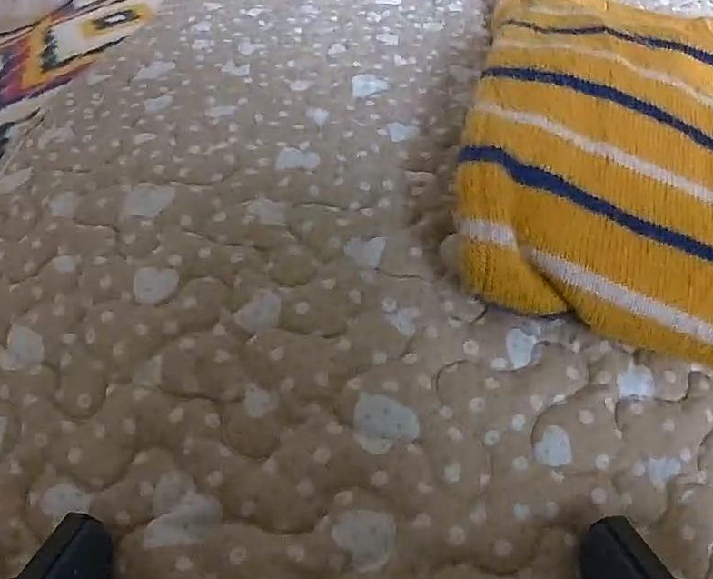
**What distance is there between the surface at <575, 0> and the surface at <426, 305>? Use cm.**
Roughly 24.8 centimeters.

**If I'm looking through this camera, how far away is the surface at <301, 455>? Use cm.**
11.4 centimeters.

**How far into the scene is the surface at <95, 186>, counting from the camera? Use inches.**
Maybe 6.7 inches.

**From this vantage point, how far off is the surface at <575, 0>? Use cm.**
About 28.0 centimeters from the camera.

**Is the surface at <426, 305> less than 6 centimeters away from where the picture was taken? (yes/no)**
no

